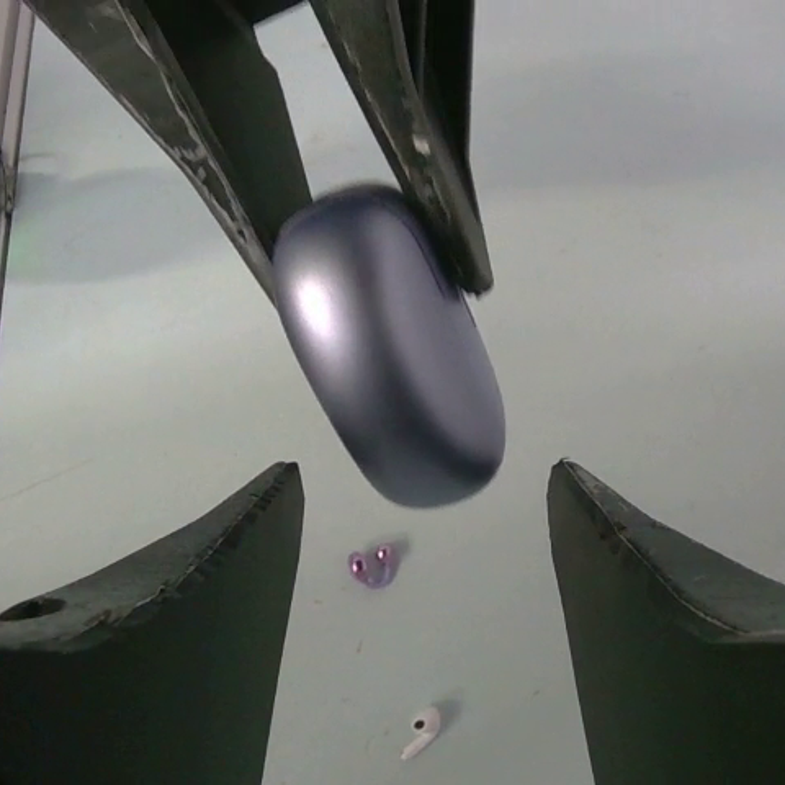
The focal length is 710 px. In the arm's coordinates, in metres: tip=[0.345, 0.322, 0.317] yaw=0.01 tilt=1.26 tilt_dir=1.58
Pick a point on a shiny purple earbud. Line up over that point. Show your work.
Shiny purple earbud: at (372, 568)
Spot straight below the gripper: (425, 476)
Error right in the image ≈ -0.034 m
Error up in the image ≈ 0.023 m (measured parallel to the ground, though from here the point appears below the landing spot)
Image right, in the arm's axes = (cos(yaw), sin(yaw)) = (cos(0.01), sin(0.01)) = (1.000, 0.010)
Image up, in the arm's axes = (-sin(yaw), cos(yaw)) = (-0.010, 1.000)
Move = error right * image right + error up * image up = -0.034 * (1.000, 0.010) + 0.023 * (-0.010, 1.000) = (-0.034, 0.023) m
Target = tip + move = (0.345, 0.322) + (-0.034, 0.023) = (0.311, 0.345) m
Distance to move = sqrt((-0.034)^2 + 0.023^2) = 0.041 m
Lined up before moving (within 0.02 m)? 0.041 >= 0.02, so no
